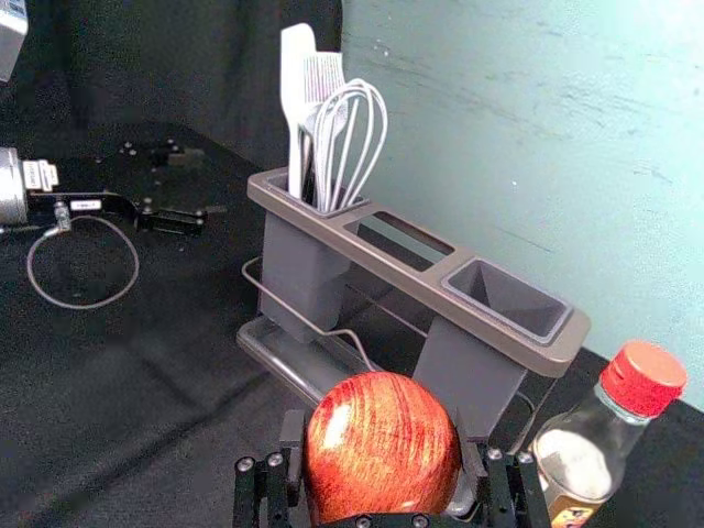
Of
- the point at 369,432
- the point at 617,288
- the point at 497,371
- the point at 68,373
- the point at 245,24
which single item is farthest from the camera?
the point at 245,24

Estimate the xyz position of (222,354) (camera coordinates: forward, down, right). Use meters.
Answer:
(0.382, 0.079, -0.114)

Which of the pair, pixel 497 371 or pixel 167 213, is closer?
pixel 497 371

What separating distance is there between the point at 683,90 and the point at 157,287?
2.315 feet

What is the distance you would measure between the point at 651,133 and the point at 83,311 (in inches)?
29.42

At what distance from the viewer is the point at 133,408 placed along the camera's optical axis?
0.328m

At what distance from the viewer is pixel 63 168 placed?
35.0cm

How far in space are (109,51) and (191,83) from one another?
0.146 metres

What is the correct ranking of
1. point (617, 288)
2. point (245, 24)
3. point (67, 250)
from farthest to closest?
point (245, 24) > point (617, 288) > point (67, 250)

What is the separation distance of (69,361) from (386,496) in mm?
324

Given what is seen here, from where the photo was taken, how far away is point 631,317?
71.8 cm

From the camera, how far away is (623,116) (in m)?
0.627

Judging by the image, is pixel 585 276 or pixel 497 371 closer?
pixel 497 371

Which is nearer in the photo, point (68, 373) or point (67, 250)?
point (68, 373)

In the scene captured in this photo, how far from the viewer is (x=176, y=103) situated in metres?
0.814

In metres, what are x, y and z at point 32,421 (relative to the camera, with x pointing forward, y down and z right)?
(0.307, 0.112, -0.228)

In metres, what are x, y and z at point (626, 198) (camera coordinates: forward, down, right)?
(0.662, -0.103, 0.424)

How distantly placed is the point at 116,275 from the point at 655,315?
0.777m

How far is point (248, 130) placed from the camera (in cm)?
92.9

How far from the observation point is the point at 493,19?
0.690m

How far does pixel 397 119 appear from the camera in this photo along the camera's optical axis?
86.3cm

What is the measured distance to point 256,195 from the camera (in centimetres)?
30.6

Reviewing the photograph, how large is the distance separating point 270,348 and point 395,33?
2.219ft
